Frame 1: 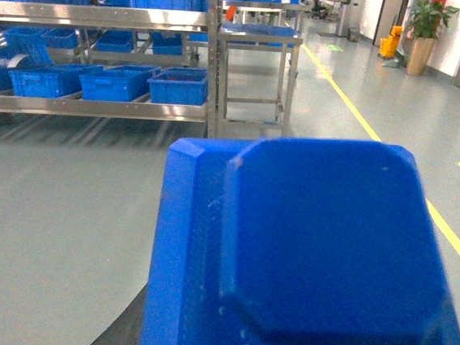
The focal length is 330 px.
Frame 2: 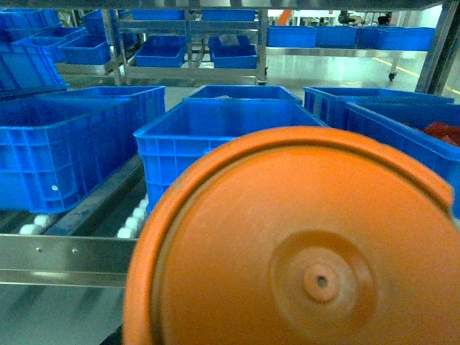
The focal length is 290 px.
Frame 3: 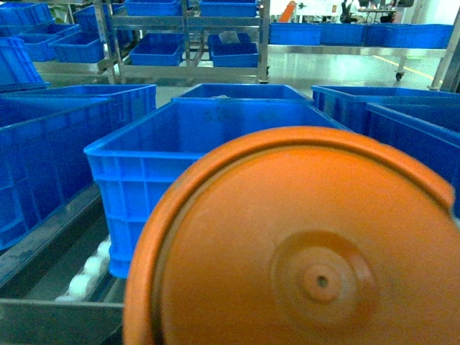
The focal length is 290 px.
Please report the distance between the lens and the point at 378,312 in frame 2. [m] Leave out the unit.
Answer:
0.11
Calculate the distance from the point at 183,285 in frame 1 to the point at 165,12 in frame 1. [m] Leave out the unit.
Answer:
2.03
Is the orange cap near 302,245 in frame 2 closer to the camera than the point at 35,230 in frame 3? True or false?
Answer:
True.
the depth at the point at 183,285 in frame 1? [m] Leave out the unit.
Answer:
0.06
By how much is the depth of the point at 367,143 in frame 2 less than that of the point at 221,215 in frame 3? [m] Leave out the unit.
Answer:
0.02
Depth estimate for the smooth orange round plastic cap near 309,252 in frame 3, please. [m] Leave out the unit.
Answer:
0.15
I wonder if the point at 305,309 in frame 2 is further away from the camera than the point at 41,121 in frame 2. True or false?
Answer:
False.
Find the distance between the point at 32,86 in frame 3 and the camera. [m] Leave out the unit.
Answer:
1.05
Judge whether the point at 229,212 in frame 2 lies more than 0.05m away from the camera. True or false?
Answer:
True.
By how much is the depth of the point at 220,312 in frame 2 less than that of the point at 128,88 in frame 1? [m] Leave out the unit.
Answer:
2.05
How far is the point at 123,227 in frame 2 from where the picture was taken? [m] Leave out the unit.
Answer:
0.55
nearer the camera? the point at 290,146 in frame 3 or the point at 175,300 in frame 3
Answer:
point at 175,300 in frame 3
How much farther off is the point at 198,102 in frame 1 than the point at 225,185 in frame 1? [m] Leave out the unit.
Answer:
2.08
